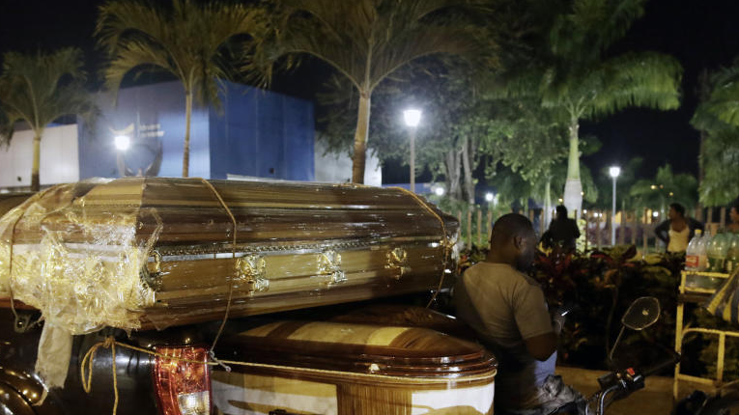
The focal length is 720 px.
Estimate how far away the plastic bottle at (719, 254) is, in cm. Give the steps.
Endpoints: (720, 232), (714, 272)
Actual size ~ 30.9 cm
Apparent size = sqrt((720 - 714)**2 + (272 - 232)**2) = 40 px
Distance from the camera = focal length * actual size / apparent size = 720 * 30.9 / 40 = 556.2 cm
